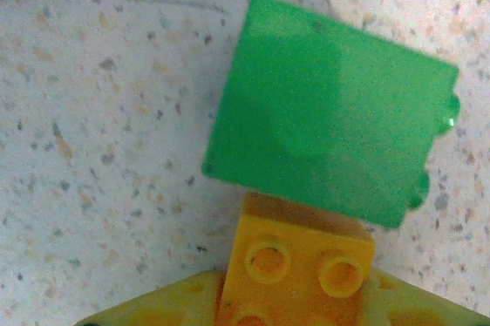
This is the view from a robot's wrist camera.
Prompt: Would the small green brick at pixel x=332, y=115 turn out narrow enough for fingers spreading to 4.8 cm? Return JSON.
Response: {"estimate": true}

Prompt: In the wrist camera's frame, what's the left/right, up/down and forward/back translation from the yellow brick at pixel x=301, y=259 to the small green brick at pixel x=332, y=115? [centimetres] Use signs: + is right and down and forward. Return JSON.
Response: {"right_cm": 0.4, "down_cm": -2.8, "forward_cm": -1.4}

